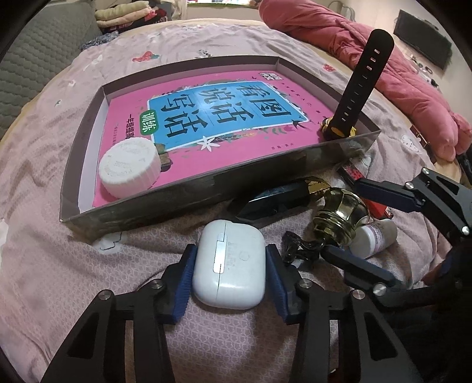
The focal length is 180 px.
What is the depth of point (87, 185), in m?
0.114
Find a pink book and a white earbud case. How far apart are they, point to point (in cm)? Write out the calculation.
Pink book: at (221, 123), depth ≈ 16.4 cm
White earbud case: at (228, 265), depth ≈ 9.7 cm
Gap in the image plane ≈ 11.1 cm
Depth gap = 16.4 - 9.7 = 6.7 cm
Straight-line distance = √(gap in the image plane² + depth gap²) = √(11.1² + 6.7²) = 13.0 cm
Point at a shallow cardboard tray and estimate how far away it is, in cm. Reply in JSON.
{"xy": [147, 206], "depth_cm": 9.6}
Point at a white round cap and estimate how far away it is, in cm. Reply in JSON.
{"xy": [129, 168], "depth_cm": 11.0}
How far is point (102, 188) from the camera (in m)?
0.118
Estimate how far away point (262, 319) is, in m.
0.093
